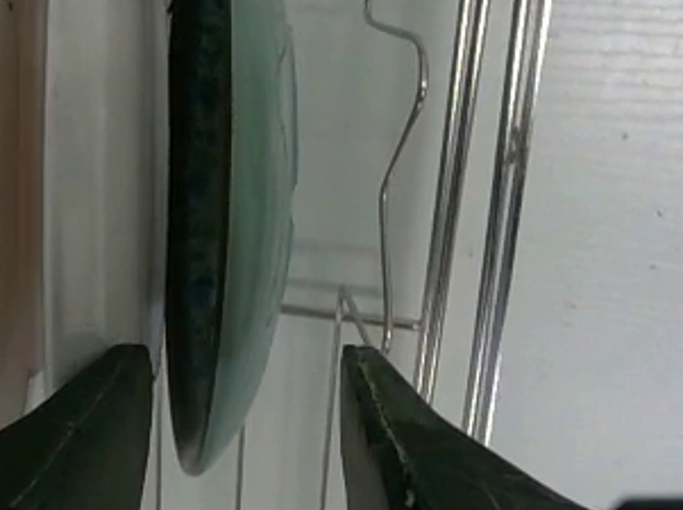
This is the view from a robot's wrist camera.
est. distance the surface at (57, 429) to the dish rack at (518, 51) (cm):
21.7
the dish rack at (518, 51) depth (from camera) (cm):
28.1
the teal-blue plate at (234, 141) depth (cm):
15.8
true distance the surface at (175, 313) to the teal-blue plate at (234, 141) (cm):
3.5
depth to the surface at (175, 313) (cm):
16.7
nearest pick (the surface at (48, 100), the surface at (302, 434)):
surface at (48, 100)
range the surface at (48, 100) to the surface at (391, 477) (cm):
8.2
